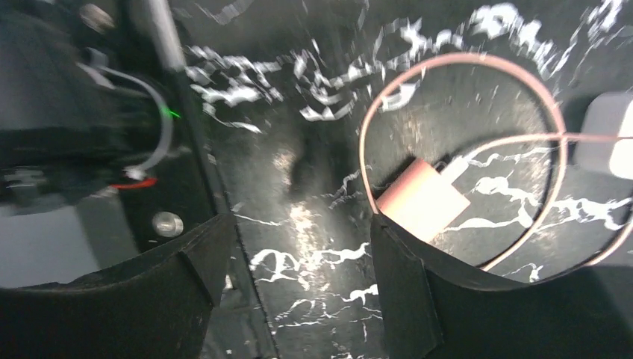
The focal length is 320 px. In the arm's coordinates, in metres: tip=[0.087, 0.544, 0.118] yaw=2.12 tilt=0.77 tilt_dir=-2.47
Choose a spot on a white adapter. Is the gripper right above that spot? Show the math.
White adapter: at (605, 157)
Spot straight below the gripper: (318, 193)
Offset right in the image ≈ 0.172 m
Offset up in the image ≈ 0.027 m
Image right, in the arm's axes = (cos(yaw), sin(yaw)) = (cos(2.12), sin(2.12)) = (-0.522, 0.853)
Image up, in the arm's axes = (-sin(yaw), cos(yaw)) = (-0.853, -0.522)
Move = offset right * image right + offset up * image up = 0.172 * (-0.522, 0.853) + 0.027 * (-0.853, -0.522) = (-0.113, 0.133) m
Target = tip + move = (0.087, 0.544) + (-0.113, 0.133) = (-0.026, 0.677) m
Distance to move = sqrt((-0.113)^2 + 0.133^2) = 0.175 m
Lined up (within 0.02 m)? 0.175 >= 0.02, so no
